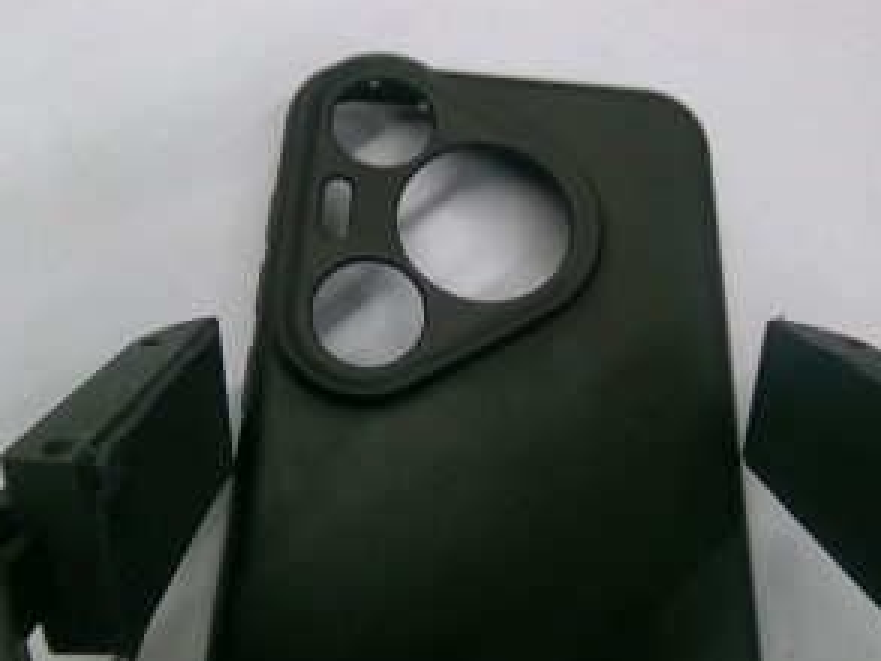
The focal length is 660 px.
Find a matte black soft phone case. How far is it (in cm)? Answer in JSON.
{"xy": [488, 542], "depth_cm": 8.6}
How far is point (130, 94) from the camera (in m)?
0.129
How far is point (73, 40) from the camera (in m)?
0.132
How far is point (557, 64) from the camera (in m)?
0.136
